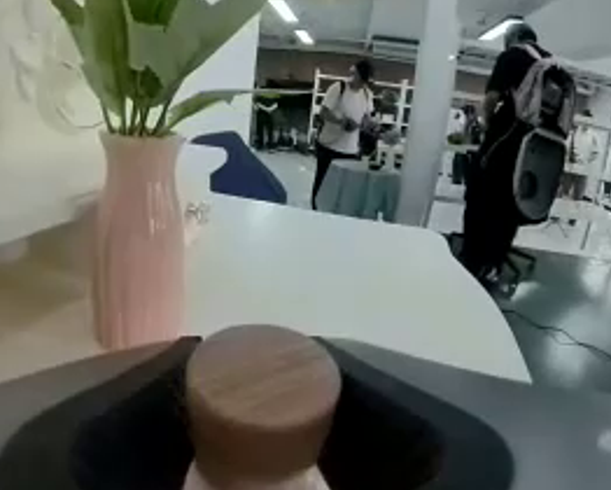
Of the spot at (542, 283) and the spot at (339, 316), the shallower in depth is the spot at (339, 316).
The distance from the spot at (542, 283) to the spot at (348, 267) is 105 inches.
The distance from the camera to the spot at (315, 73) is 179 inches.
The range from the camera to the spot at (257, 421) is 3 inches.
distance from the spot at (304, 421) to the spot at (376, 194) is roughly 116 inches
Out of the spot at (376, 194) and the spot at (348, 267), closest to the camera is the spot at (348, 267).
